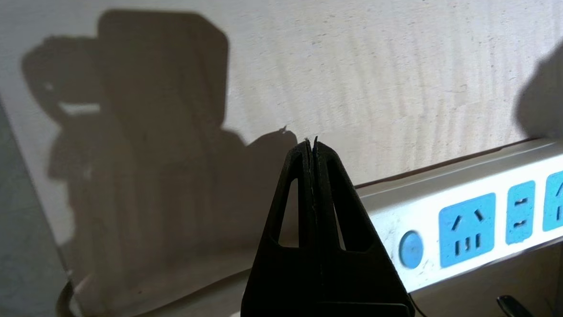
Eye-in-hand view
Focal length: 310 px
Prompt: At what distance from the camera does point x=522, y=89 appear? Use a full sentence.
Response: Point x=522, y=89 lies at roughly 20.1 cm from the camera.

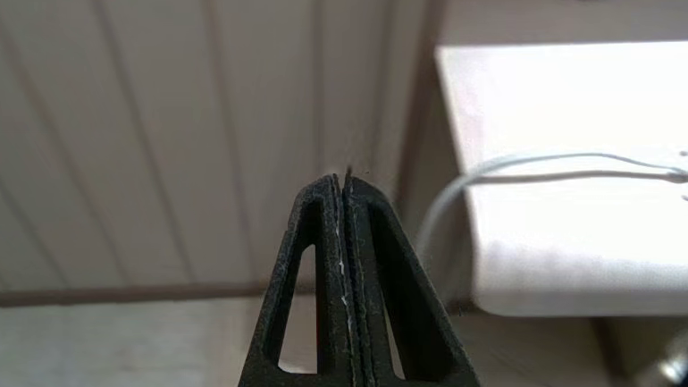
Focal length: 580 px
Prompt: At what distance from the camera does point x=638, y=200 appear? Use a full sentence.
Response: Point x=638, y=200 lies at roughly 39.9 cm from the camera.

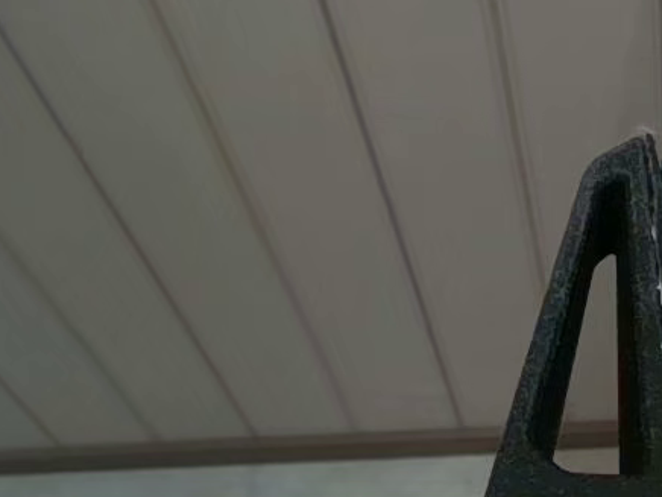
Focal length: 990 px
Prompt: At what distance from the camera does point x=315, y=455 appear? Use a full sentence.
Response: Point x=315, y=455 lies at roughly 116.9 cm from the camera.

